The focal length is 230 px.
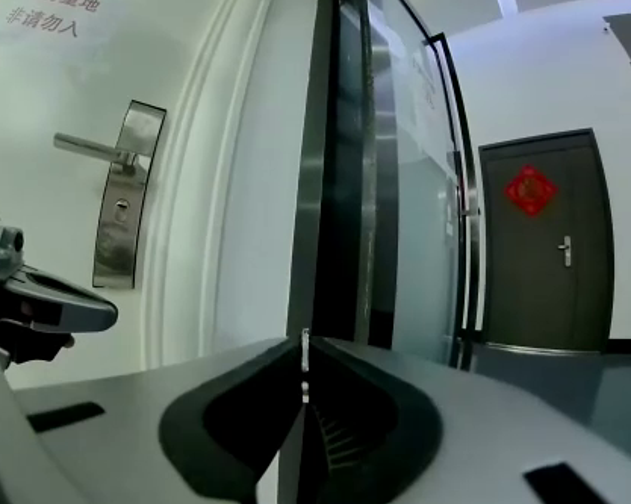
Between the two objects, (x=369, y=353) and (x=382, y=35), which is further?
(x=382, y=35)

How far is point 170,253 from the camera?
337mm

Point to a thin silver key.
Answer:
(304, 362)

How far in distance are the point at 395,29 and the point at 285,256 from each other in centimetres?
98.1

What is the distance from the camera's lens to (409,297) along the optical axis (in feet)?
1.940

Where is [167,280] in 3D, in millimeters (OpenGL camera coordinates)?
(-241, -51, -335)

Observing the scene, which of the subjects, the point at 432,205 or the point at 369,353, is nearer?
the point at 369,353

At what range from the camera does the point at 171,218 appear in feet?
1.104

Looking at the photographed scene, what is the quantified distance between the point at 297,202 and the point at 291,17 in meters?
0.594

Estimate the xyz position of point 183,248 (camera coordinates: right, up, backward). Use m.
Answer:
(-0.218, 0.002, -0.348)

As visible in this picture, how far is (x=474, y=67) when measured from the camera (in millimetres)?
2281

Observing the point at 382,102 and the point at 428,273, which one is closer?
the point at 382,102

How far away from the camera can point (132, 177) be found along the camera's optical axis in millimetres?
305

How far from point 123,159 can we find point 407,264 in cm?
63.8

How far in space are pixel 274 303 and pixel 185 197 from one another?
27.6cm

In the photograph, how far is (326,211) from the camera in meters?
0.472

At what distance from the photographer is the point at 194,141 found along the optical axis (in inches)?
13.71

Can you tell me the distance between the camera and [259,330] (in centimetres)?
45.1
